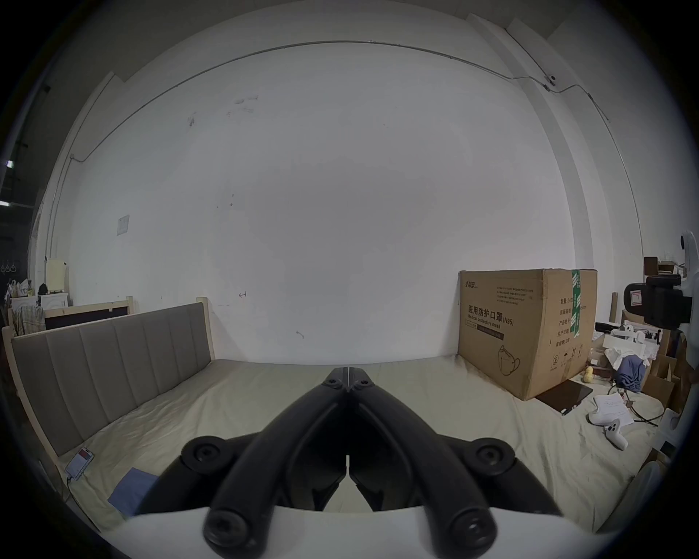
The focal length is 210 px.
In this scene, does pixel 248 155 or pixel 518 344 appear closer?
pixel 518 344

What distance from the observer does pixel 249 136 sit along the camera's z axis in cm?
105.3

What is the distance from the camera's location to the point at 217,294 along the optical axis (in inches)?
42.34

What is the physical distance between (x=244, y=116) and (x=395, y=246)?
1.406 m

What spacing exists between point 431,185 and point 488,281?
651mm

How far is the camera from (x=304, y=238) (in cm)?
108.6

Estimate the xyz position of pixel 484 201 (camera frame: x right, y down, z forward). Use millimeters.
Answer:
(875, -516, 1097)

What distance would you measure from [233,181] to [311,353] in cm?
114.5

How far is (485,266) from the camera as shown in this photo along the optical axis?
3.647ft

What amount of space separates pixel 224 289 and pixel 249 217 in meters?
0.450

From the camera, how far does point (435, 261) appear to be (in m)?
1.107

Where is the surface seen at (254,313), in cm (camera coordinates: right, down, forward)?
(-54.0, 19.0, 108.6)

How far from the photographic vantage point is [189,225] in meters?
1.054

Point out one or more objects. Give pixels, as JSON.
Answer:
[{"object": "phone", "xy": [79, 462]}, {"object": "white controller", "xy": [615, 432]}, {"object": "shirt", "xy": [130, 488]}]

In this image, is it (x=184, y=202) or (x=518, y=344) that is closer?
(x=518, y=344)

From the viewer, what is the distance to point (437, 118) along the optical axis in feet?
3.541

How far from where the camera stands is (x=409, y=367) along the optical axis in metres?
0.982
